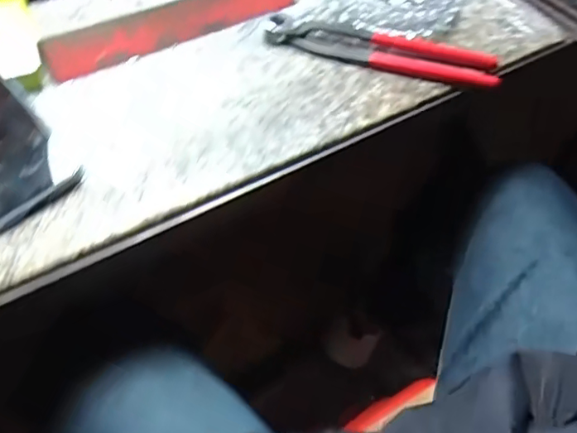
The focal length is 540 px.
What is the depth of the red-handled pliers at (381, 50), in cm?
46.9
